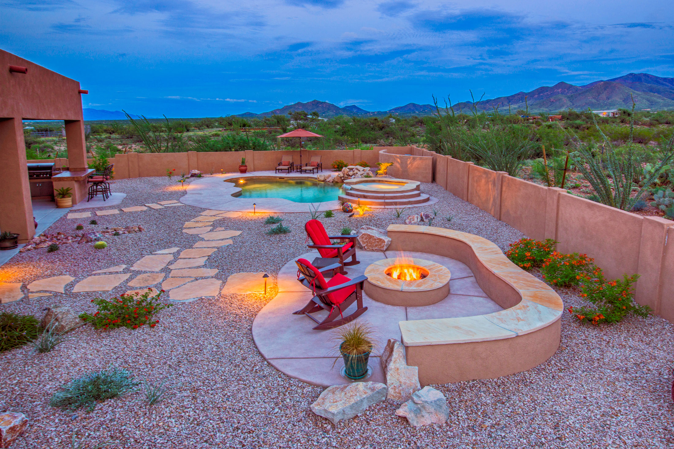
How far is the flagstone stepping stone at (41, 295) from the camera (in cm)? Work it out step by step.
Edges: (28, 297), (52, 293)
Actual size ~ 32.2 cm
Size in the image = sqrt((52 - 28)**2 + (297 - 293)**2) = 24 px
Focal length ~ 400 px
Distance = focal length * actual size / size in the image = 400 * 32.2 / 24 = 536.7 cm
